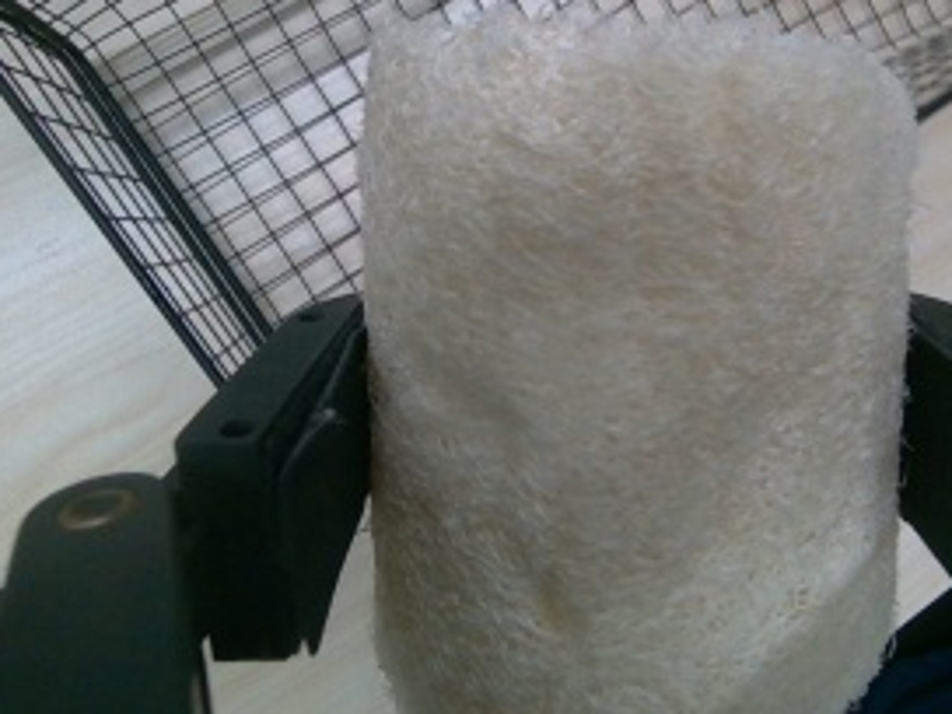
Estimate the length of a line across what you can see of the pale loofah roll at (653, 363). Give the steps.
True span ≈ 5.7 cm
Opposite edges: (372, 363), (901, 363)
Apparent span = 901 - 372 = 529 px
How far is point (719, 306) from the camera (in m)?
0.070
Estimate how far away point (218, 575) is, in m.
0.068
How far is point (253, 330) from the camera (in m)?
0.250
